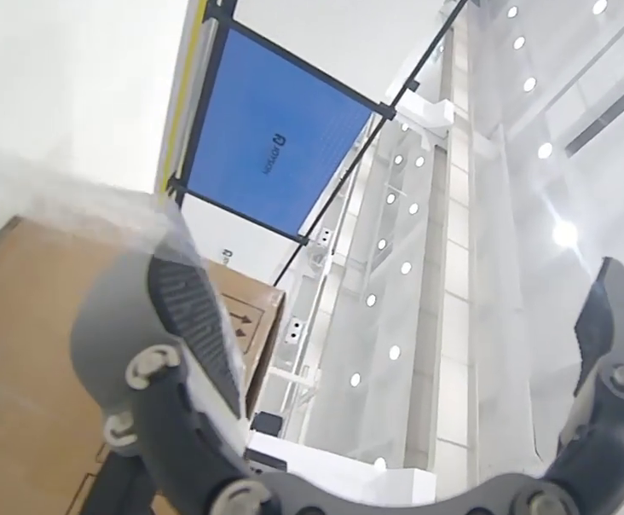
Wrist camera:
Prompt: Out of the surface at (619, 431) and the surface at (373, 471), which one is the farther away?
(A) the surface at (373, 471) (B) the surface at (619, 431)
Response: (A) the surface at (373, 471)

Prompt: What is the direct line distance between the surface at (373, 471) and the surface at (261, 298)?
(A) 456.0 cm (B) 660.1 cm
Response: (B) 660.1 cm

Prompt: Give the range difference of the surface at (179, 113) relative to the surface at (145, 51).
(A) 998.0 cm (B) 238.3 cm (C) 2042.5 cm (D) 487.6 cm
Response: (B) 238.3 cm

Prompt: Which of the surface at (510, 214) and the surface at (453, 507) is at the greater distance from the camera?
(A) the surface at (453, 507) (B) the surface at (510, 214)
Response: (B) the surface at (510, 214)

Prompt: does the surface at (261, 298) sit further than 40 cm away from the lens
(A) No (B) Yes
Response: (A) No

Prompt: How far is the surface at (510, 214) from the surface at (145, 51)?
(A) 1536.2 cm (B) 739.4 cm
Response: (B) 739.4 cm

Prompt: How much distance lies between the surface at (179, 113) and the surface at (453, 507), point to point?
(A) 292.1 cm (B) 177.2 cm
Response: (A) 292.1 cm

